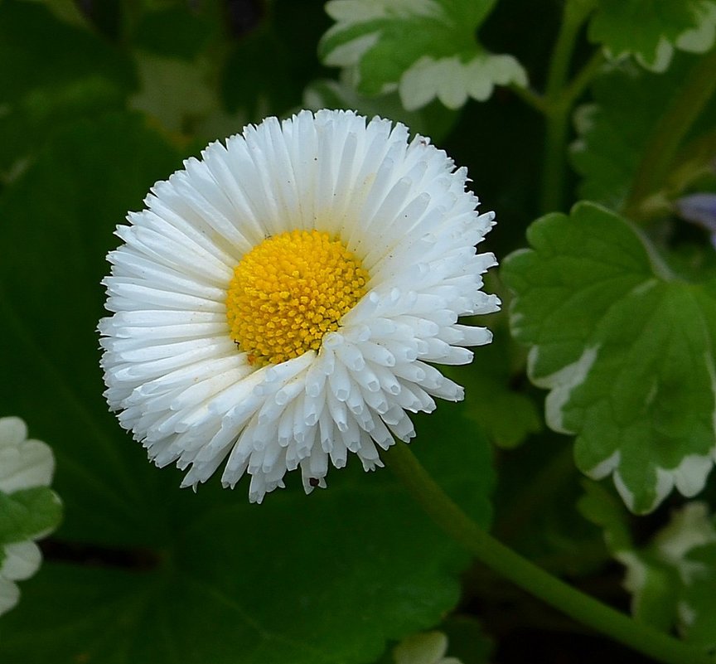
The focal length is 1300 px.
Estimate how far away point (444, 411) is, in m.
0.150
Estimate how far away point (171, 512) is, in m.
0.171
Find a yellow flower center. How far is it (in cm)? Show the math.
Position in the image: (291, 295)
Edge pixels: (236, 341), (345, 247)
Span in pixels = √((345 − 236)² + (341 − 247)²) = 144 px
Real span ≈ 1.3 cm
Distance = focal length × real span ÷ span in pixels = 1300 × 1.3 ÷ 144 = 11.7 cm
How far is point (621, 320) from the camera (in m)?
0.144
